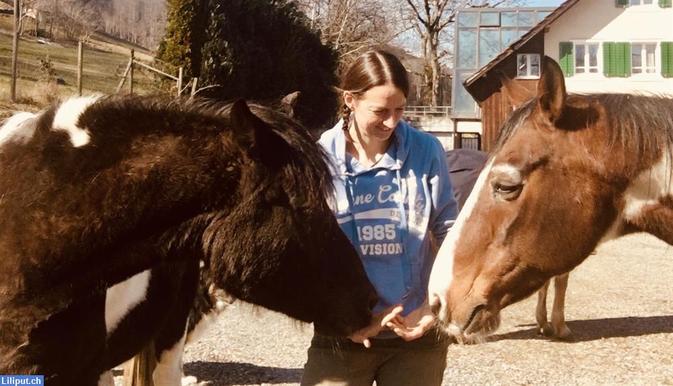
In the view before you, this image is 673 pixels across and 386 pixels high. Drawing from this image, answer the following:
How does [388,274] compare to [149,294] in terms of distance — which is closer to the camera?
[388,274]

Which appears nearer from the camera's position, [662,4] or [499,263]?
[499,263]

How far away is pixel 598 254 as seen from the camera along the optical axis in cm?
1317

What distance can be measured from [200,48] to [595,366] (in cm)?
1378

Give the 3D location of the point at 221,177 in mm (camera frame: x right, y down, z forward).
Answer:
(-424, -58, 2348)

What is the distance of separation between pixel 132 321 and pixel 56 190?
0.97m

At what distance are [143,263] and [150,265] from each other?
1.4 inches

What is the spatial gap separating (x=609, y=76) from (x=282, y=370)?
22.6m

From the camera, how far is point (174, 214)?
2.35 m

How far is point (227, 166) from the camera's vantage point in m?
2.36

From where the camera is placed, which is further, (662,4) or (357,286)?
(662,4)

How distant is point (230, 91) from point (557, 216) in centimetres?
1677

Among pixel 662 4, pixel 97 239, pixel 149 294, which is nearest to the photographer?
pixel 97 239

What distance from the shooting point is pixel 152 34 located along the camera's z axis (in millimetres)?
68375

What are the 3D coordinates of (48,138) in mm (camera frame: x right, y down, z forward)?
(-1061, -202, 2340)

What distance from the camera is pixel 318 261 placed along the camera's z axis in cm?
246

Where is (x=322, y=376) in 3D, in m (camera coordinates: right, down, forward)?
(-0.06, 0.75, 2.58)

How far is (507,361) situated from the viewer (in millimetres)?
6266

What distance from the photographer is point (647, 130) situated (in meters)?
2.41

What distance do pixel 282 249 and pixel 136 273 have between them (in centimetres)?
57

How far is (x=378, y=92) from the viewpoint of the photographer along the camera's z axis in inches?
98.3

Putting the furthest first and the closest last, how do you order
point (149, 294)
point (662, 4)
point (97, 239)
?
point (662, 4)
point (149, 294)
point (97, 239)

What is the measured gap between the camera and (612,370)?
6.03 metres
